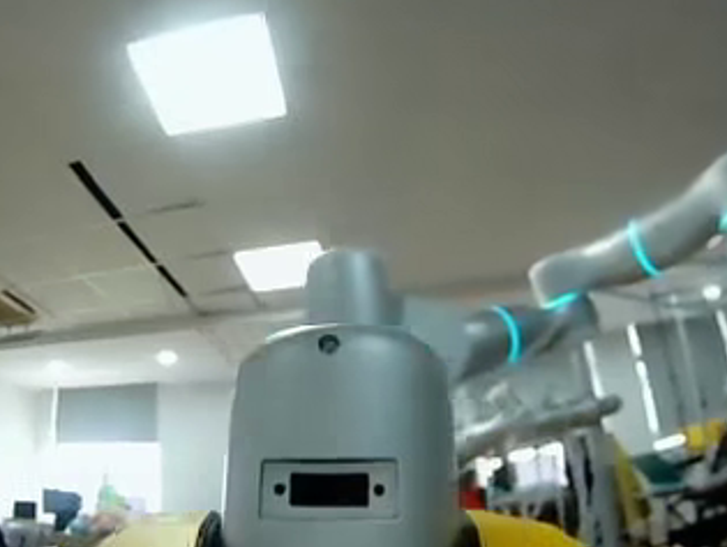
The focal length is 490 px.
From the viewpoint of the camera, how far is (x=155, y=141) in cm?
223.7

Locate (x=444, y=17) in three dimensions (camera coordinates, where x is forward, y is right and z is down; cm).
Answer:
(184.1, 34.3, -108.2)

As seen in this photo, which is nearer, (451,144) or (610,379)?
(451,144)

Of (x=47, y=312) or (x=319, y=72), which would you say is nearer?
(x=319, y=72)

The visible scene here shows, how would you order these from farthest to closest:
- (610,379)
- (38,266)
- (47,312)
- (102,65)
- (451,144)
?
(610,379), (47,312), (38,266), (451,144), (102,65)

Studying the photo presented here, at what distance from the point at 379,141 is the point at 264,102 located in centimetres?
68.3

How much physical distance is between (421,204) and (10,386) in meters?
5.054

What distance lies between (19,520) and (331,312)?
573.3 centimetres

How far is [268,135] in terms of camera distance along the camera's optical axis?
2.362m

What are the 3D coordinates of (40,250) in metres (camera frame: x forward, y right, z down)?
(2.817, -2.196, -0.193)

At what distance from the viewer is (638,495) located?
218.6 cm

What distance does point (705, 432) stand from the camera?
135.89 inches

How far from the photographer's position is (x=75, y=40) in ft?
5.239

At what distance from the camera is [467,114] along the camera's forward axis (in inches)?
94.13

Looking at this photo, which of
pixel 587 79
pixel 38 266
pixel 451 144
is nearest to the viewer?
pixel 587 79

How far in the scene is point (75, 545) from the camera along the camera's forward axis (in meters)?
1.614

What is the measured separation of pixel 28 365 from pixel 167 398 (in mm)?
1615

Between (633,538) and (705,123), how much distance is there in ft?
8.323

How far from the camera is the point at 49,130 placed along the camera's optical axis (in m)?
1.971

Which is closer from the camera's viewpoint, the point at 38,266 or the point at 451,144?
the point at 451,144

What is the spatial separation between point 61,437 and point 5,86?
172.79 inches

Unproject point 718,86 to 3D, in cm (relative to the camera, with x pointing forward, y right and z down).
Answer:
(216.3, 208.4, -113.7)

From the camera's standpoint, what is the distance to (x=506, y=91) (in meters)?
2.254
